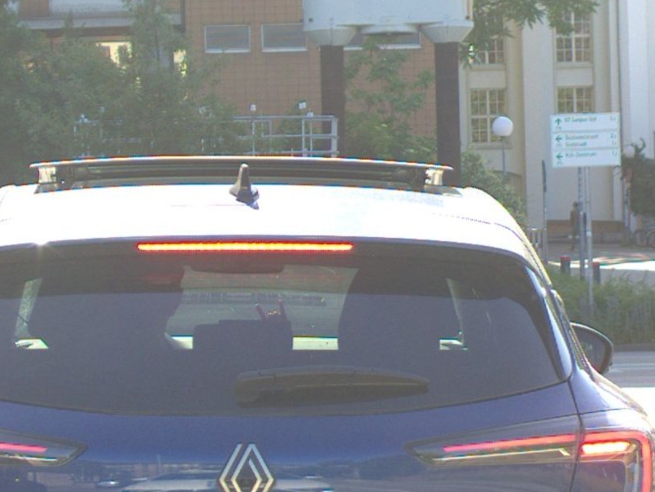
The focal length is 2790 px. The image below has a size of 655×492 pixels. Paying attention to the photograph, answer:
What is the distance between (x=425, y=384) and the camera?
503 centimetres

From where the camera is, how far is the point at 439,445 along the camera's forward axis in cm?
493

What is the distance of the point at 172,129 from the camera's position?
4099cm

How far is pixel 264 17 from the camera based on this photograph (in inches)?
3130

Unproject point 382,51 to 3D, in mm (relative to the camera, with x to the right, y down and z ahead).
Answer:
(1331, -4647, 67209)

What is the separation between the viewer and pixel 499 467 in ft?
16.2

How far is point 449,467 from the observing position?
4.93 metres

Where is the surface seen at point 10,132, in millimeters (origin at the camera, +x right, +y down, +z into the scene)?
(-6119, -2175, 53959)

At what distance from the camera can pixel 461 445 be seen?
4949 millimetres

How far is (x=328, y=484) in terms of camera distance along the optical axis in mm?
4825

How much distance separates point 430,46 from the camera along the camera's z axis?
220 ft

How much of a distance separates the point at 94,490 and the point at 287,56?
7491cm

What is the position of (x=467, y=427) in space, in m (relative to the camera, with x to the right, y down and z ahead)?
(0.25, 0.32, 5.01)

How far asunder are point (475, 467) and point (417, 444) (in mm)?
110
